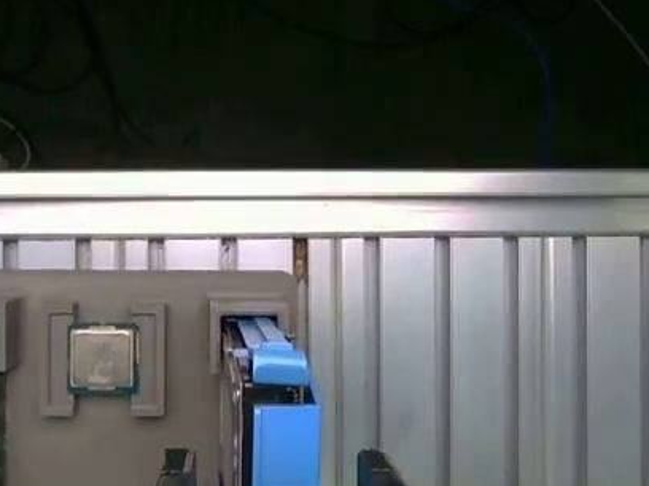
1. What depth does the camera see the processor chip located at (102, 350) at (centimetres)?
It's 32.4cm away.
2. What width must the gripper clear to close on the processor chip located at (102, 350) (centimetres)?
It measures about 3.5cm.
